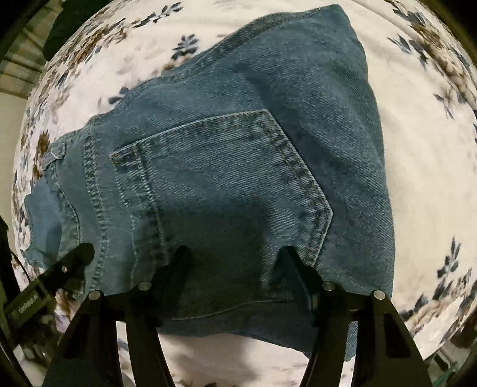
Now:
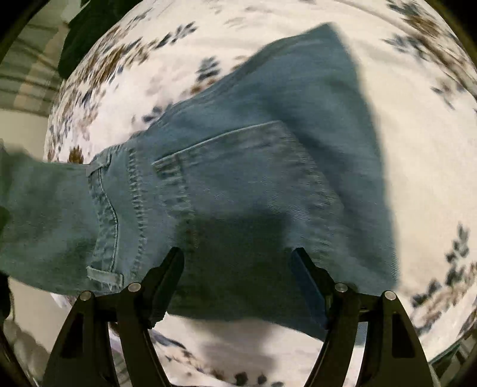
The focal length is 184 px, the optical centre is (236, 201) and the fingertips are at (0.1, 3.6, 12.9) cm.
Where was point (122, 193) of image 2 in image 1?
[80, 189]
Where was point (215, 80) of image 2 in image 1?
[190, 58]
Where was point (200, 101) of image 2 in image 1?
[170, 80]
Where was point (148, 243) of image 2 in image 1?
[111, 246]
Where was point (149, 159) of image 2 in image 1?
[107, 149]
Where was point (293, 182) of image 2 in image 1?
[278, 181]
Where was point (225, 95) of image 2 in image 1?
[201, 74]
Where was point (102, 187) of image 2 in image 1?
[58, 183]
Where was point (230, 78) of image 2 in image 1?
[207, 55]
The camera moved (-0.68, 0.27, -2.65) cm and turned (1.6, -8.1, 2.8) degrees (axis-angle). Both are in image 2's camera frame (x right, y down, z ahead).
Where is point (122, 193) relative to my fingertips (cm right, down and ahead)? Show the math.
Same point in image 1: (80, 189)
Lens distortion: too large to triangulate
Estimated depth ≈ 17.7 cm
Right of the camera ≈ -12.6 cm
Down from the camera ≈ -0.9 cm
From the fingertips = (right, down, depth) - fingertips = (-12.6, -0.9, 17.7) - (0.1, 3.6, 12.9) = (-12.7, -4.5, 4.8) cm
Between the fingers? no
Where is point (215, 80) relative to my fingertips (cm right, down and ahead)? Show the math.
Same point in image 1: (190, 58)
Lens distortion: too large to triangulate
Estimated depth ≈ 15.3 cm
Right of the camera ≈ -2.1 cm
Down from the camera ≈ -12.0 cm
From the fingertips = (right, down, depth) - fingertips = (-2.1, -12.0, 15.3) - (0.1, 3.6, 12.9) = (-2.2, -15.6, 2.4) cm
Between the fingers? no
